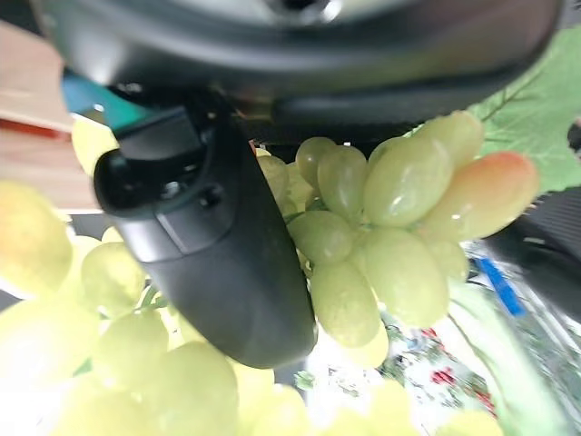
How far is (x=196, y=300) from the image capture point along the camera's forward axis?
0.216 feet

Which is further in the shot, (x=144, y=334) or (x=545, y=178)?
(x=545, y=178)

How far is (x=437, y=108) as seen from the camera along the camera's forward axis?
2.32 inches

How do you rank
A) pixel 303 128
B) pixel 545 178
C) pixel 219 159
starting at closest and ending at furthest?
pixel 219 159 → pixel 303 128 → pixel 545 178

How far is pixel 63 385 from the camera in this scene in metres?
0.066

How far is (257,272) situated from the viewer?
0.065 m

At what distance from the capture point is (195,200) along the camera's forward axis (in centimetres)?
5.3

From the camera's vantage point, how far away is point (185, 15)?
39 mm

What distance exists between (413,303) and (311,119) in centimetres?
5.9

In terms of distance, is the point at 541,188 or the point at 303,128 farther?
the point at 541,188

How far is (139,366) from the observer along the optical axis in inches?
2.77

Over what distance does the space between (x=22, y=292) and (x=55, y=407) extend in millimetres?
28

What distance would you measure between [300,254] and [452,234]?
0.155 ft

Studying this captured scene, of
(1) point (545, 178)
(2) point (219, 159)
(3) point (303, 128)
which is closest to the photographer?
(2) point (219, 159)

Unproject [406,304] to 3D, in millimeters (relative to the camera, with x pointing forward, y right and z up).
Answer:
(80, 35, -23)

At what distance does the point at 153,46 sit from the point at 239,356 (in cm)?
7.5

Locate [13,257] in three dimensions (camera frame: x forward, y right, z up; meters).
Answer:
(0.063, -0.064, -0.007)

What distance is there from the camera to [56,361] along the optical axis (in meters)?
0.065

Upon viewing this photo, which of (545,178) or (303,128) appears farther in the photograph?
(545,178)

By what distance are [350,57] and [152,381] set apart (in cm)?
8.4

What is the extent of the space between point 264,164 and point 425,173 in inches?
2.02

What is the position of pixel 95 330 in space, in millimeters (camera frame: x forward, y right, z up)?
(73, -51, -28)

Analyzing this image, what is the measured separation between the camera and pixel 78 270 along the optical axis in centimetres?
7.4
